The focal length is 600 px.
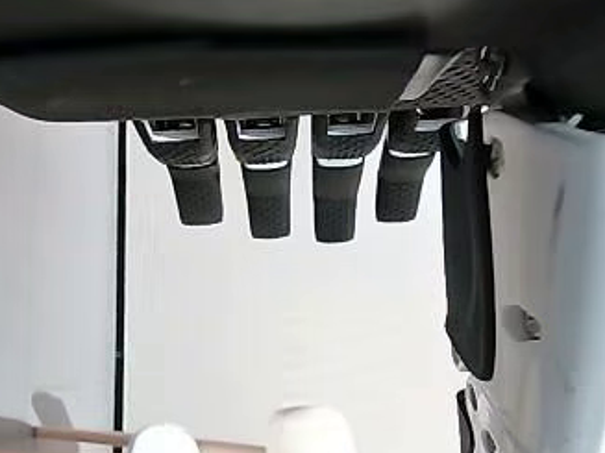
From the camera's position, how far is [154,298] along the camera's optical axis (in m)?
1.448

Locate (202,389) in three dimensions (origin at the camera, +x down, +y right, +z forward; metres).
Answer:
(0.392, -0.239, 1.392)

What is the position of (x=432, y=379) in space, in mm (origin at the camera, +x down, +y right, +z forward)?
(350, 293, 1321)

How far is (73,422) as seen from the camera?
123.0 cm

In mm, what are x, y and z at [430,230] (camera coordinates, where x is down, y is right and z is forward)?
(12, 297, 1386)

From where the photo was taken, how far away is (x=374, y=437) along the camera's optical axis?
1.310 metres

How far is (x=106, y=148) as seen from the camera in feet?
4.871

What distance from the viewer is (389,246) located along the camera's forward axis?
139.2cm

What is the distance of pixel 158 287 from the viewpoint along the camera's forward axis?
1452 mm

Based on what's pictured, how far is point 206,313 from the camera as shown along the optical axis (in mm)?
1424

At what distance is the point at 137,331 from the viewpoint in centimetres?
143.9

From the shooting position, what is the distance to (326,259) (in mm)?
1403
